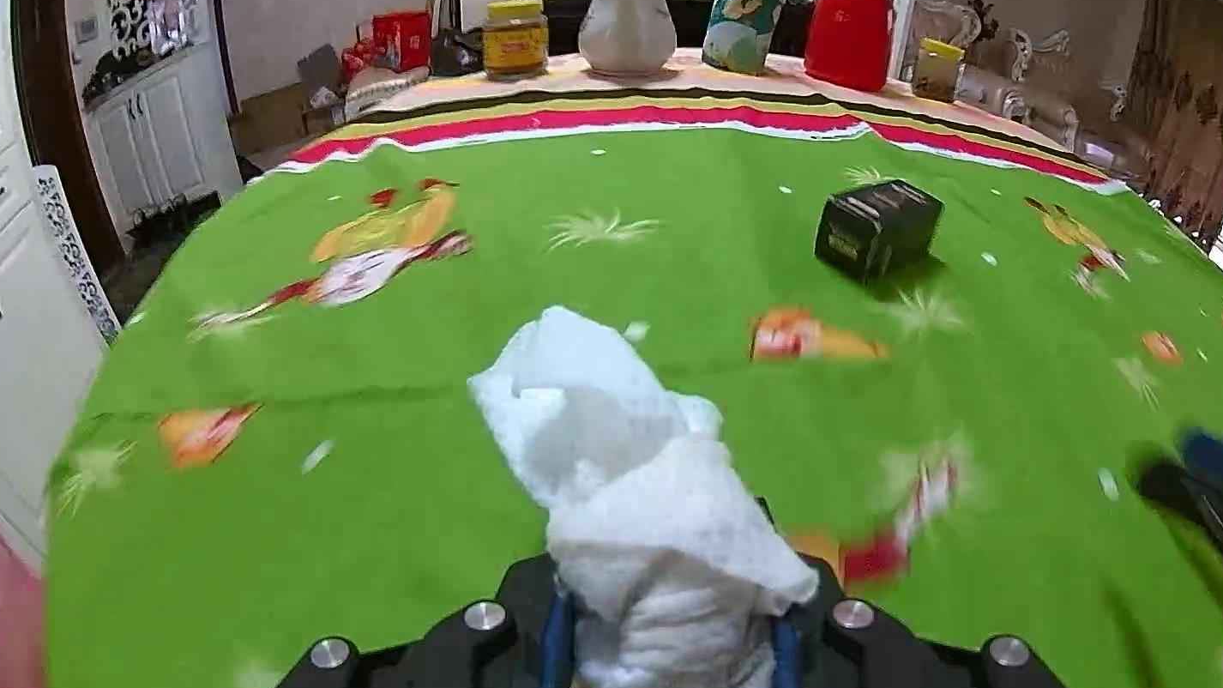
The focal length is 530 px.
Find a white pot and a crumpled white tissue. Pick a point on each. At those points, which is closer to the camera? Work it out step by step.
White pot: at (628, 25), depth ≈ 53.0 cm
Crumpled white tissue: at (647, 527), depth ≈ 7.6 cm
Depths: 7.6 < 53.0
Answer: crumpled white tissue
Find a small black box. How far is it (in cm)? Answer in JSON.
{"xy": [879, 228], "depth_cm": 25.6}
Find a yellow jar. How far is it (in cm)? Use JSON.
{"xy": [516, 39], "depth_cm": 55.3}
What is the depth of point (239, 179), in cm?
213.0
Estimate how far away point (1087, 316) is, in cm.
28.4
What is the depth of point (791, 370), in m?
0.219
